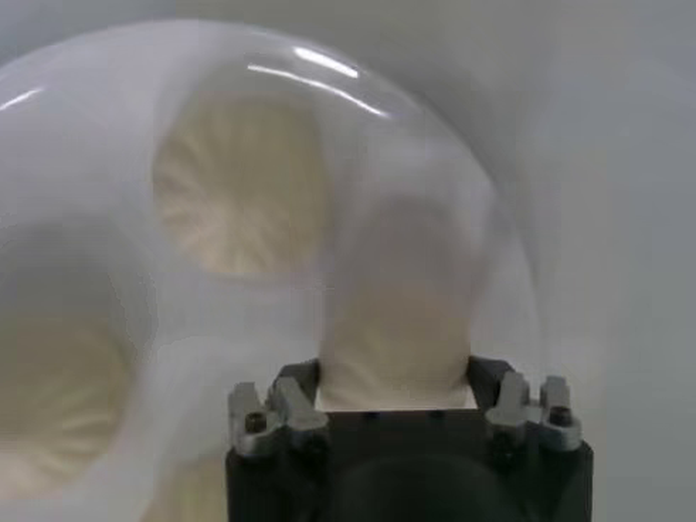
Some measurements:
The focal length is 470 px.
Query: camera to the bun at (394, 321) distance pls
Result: About 22.7 cm
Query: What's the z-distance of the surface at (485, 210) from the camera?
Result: About 23.9 cm
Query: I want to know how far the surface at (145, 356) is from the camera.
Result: About 23.9 cm
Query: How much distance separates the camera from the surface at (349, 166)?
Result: About 23.6 cm
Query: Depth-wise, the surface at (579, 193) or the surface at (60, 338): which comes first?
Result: The surface at (60, 338)
